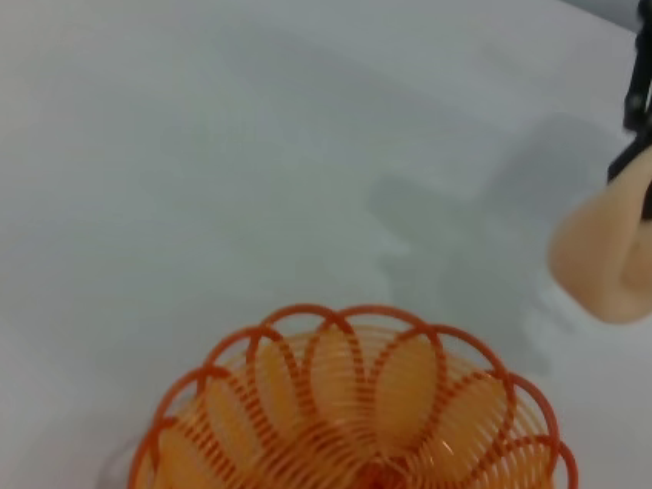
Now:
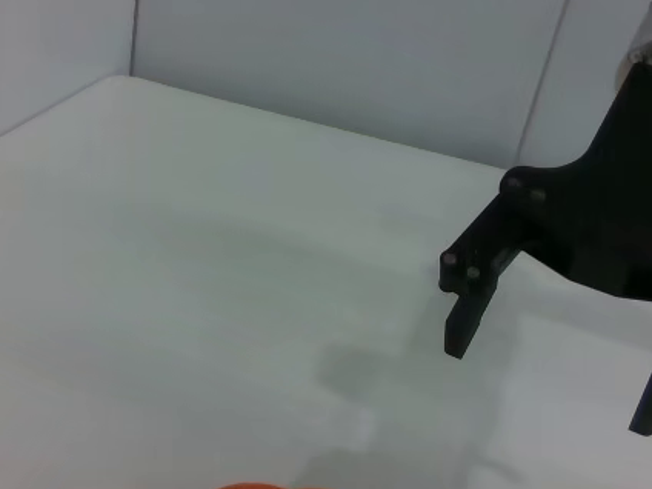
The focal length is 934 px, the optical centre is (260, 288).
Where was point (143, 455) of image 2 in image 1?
[268, 267]
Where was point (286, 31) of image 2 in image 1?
out of view
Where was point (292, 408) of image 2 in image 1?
[417, 252]
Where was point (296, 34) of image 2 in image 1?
out of view
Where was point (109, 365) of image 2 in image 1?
[243, 174]
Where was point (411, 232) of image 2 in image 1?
[558, 102]
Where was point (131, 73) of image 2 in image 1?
out of view
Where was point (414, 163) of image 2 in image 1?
[571, 32]
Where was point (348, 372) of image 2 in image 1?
[475, 229]
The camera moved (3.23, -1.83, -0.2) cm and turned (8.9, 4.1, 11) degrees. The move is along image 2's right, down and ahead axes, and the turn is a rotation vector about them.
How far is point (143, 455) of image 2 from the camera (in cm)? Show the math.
In image 1: (268, 267)
Lens distortion: small
Corrected for the turn = (268, 267) rotated by (-8.9, -4.1, -11) degrees = (211, 417)
Disparity in x = 211 − 143 = 68 px
Pixels from centre = 211 − 260 = -49 px
Depth = (focal length × move right − pixels from centre × move ahead) / disparity = (934 × 3.23 − (-49) × (-0.2)) / 68 = (3016.82 − 9.8) / 68 = 3007.02 / 68 = 44.2 cm
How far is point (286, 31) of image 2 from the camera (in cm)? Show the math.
In image 1: out of view, so can't triangulate
Depth ≈ 91.1 cm
